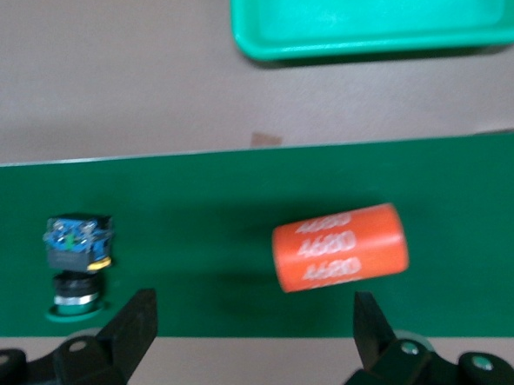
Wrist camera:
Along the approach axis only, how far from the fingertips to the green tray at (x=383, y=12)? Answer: 15.4 cm
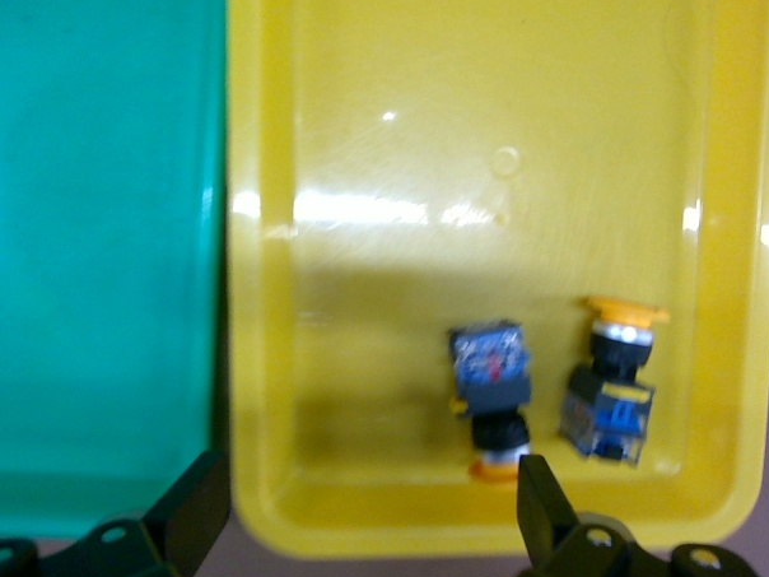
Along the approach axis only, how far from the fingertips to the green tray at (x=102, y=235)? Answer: 9.4 cm
